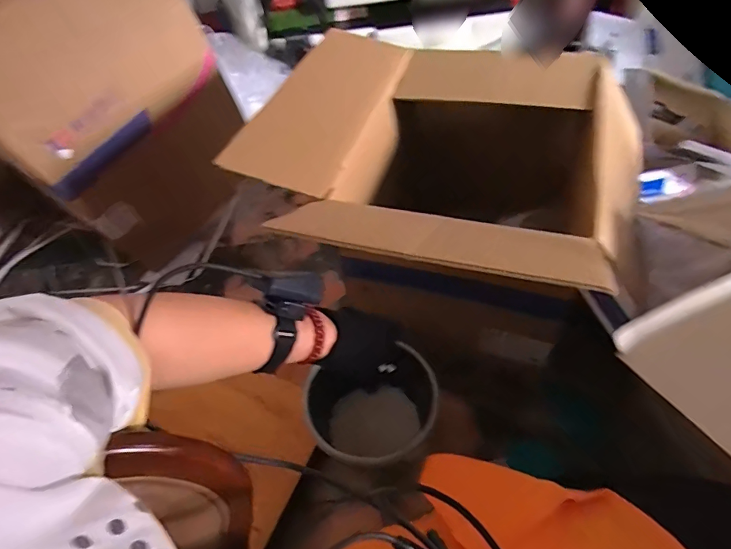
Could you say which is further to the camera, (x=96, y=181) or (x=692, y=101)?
(x=692, y=101)

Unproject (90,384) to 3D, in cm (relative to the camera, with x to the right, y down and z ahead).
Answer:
(-14.7, 5.9, 23.4)

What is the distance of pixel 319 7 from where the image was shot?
1640mm

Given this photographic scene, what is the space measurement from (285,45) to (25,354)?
1.704m

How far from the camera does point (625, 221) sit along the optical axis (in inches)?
27.13

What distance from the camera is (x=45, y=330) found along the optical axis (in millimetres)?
246

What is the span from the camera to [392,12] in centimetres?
172.1

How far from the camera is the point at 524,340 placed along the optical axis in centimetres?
79.6

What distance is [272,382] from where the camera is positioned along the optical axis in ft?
3.138

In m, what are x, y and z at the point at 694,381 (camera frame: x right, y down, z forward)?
(0.279, 0.091, 0.369)

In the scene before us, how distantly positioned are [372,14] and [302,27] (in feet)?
0.902

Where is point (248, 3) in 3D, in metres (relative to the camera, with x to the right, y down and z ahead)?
(-0.407, -0.938, 1.510)

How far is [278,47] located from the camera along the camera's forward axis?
5.446 feet

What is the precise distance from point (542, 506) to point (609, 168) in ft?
1.733

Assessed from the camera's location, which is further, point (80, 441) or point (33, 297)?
point (33, 297)

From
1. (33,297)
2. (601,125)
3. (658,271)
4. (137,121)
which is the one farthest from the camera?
(137,121)

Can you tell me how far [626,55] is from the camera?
1488 mm

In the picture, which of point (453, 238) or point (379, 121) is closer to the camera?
point (453, 238)

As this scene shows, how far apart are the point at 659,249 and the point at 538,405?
458 mm

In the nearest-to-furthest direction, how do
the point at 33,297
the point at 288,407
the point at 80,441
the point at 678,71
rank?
the point at 80,441 → the point at 33,297 → the point at 288,407 → the point at 678,71

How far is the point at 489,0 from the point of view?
1.944 m

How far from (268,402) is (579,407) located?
2.164ft

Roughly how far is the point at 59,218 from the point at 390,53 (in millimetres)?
1183
